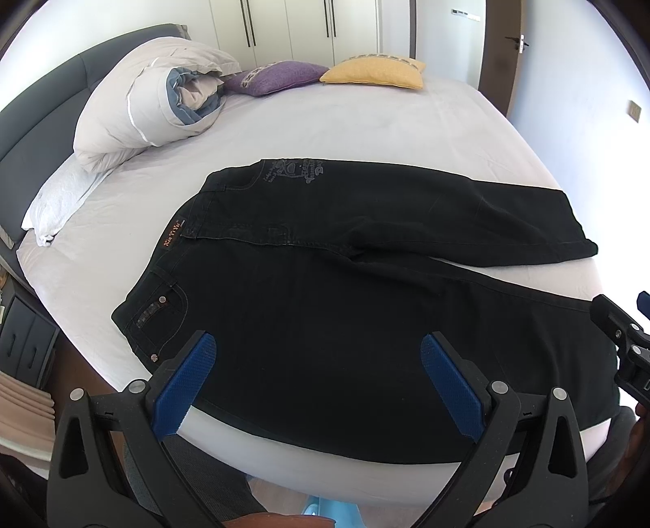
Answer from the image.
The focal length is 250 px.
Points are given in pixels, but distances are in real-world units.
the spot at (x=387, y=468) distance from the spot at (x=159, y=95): 100.3 centimeters
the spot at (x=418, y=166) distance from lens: 50.4 centimeters
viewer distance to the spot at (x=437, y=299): 29.2 centimeters
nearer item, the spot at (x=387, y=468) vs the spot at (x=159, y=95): The spot at (x=387, y=468)
